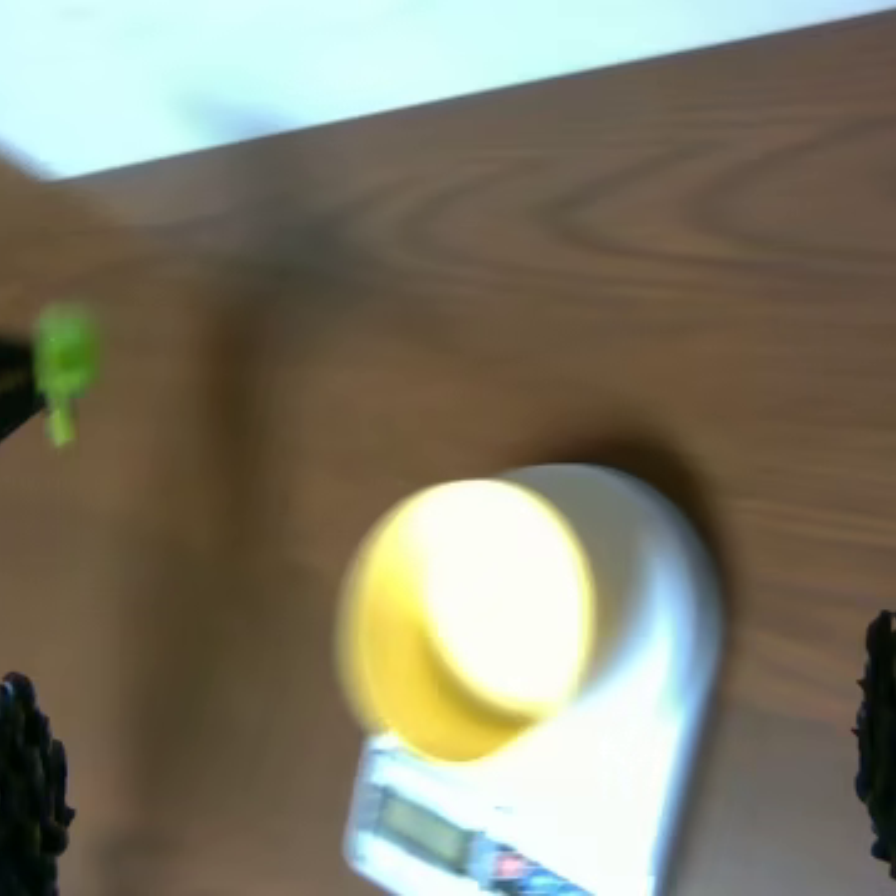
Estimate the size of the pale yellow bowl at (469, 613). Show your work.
Physical size ≈ 11.5 cm
Opposite edges: (469, 481), (469, 760)
Size in pixels = 760 - 481 = 279 px
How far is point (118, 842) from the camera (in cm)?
53.2
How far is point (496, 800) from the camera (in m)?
0.37
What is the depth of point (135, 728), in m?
0.56
